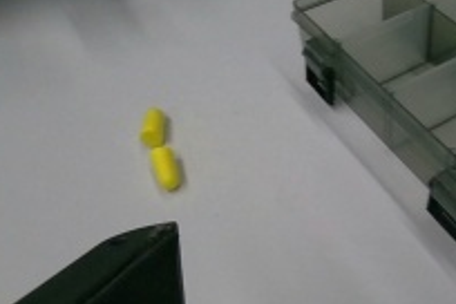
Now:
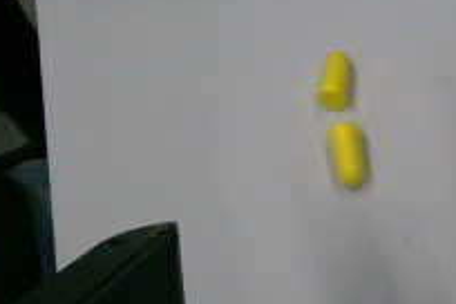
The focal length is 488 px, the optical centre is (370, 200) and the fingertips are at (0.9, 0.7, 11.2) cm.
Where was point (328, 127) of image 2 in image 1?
[150, 155]
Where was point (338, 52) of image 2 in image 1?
[153, 107]
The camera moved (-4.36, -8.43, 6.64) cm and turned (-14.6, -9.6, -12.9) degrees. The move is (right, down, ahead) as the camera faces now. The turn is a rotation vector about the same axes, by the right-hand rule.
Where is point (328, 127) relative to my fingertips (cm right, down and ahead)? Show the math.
Same point in image 1: (150, 155)
Lens distortion: small
Without the rotation = (150, 155) rotated by (14.6, 9.6, 12.9) degrees = (260, -10)
Parallax in y = -10 - 127 = -137 px
Pixels from centre = -10 - 200 = -210 px
Depth = (focal length · move down - pixels from centre · move ahead) / parallax = (488 · (-8.43) - (-210) · 6.64) / (-137) = (-4113.84 - (-1394.4)) / (-137) = -2719.44 / (-137) = 19.8 cm
Right of the camera = (x - centre x) · depth / focal length = (328 - 370) · 19.8 / 488 = -1.7 cm
Down from the camera = (y - centre y) · depth / focal length = (127 - 200) · 19.8 / 488 = -3.0 cm
Offset = (right, down, depth) - fingertips = (-1.7, -3.0, 19.8) - (0.9, 0.7, 11.2) = (-2.6, -3.7, 8.6) cm
Between the fingers? no
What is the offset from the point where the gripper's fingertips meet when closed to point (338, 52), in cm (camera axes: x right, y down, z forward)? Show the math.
Same point in image 1: (153, 107)
Lens distortion: small
Without the rotation = (153, 107) rotated by (14.6, 9.6, 12.9) degrees = (270, -62)
Parallax in y = -62 - 52 = -114 px
Pixels from centre = -62 - 200 = -262 px
Depth = (focal length · move down - pixels from centre · move ahead) / parallax = (488 · (-8.43) - (-262) · 6.64) / (-114) = (-4113.84 - (-1739.68)) / (-114) = -2374.16 / (-114) = 20.8 cm
Right of the camera = (x - centre x) · depth / focal length = (338 - 370) · 20.8 / 488 = -1.4 cm
Down from the camera = (y - centre y) · depth / focal length = (52 - 200) · 20.8 / 488 = -6.3 cm
Offset = (right, down, depth) - fingertips = (-1.4, -6.3, 20.8) - (0.9, 0.7, 11.2) = (-2.3, -7.0, 9.6) cm
Between the fingers? no
